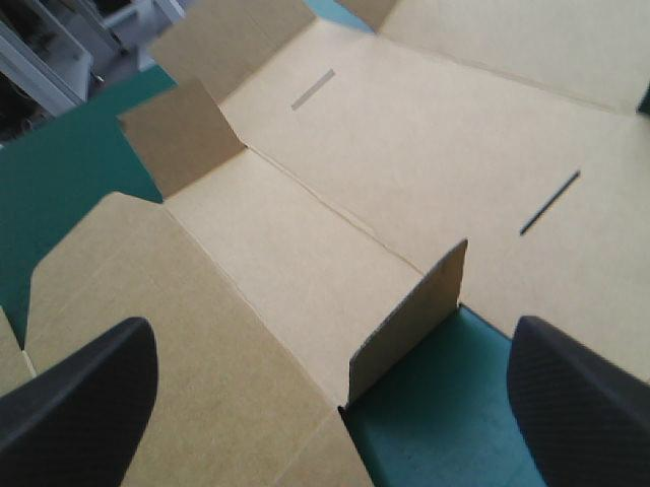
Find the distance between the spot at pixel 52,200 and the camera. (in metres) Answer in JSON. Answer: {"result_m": 0.613}
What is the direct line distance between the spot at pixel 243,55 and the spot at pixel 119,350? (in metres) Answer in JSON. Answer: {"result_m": 0.527}
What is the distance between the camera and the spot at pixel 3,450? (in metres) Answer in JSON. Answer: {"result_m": 0.068}
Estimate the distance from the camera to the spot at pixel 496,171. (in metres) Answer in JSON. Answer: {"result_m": 0.369}
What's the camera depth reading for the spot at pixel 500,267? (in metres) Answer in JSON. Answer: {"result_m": 0.323}
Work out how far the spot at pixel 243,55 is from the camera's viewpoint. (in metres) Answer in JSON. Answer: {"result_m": 0.580}
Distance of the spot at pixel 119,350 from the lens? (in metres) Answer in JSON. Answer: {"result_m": 0.102}
